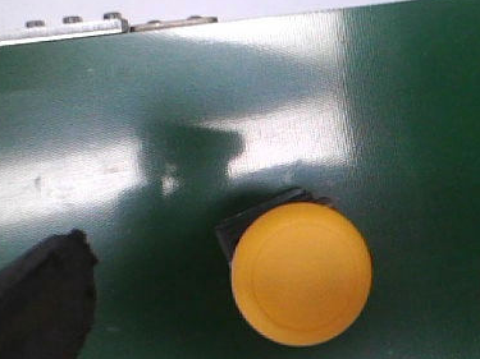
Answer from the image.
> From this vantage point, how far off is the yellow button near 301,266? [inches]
Roughly 6.2 inches from the viewpoint.
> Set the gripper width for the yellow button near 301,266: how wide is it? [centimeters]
It measures about 3.6 centimeters.
